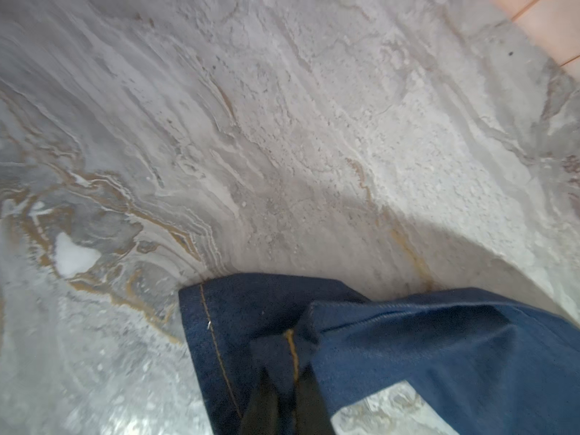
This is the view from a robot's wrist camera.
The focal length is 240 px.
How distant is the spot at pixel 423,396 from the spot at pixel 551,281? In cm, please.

14.5 centimetres.

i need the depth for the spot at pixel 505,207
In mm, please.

197 millimetres.

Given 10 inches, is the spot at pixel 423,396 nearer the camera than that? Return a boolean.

True

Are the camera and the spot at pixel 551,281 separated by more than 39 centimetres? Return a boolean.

False

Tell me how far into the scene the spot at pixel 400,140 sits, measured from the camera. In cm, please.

17.6 centimetres.

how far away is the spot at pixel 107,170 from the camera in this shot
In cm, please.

12.8 centimetres.

